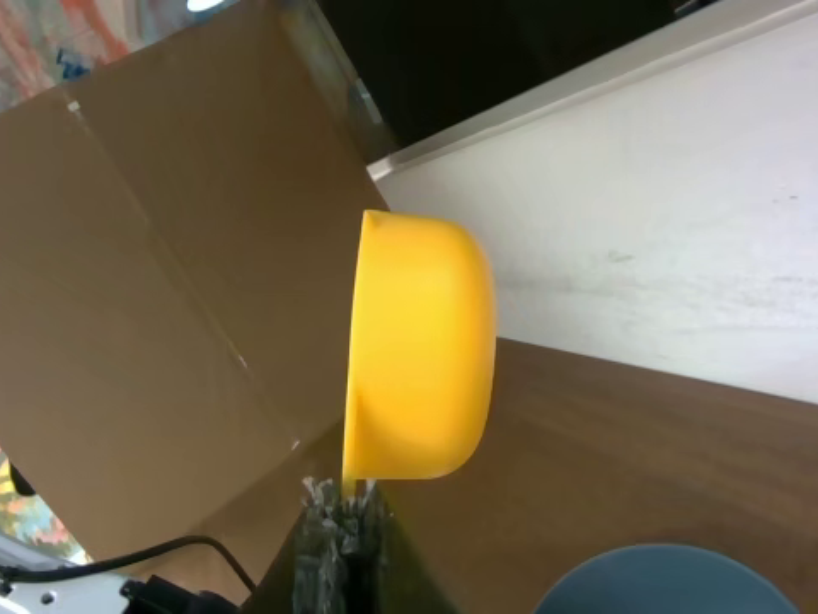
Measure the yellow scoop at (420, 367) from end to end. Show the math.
Real size ~ 4.9 cm
Opposite edges: (414, 478), (429, 218)
Size in the image = sqrt((429 - 414)**2 + (478 - 218)**2) = 260 px
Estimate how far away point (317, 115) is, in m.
1.053
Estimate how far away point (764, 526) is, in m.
0.462
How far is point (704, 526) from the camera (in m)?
0.490
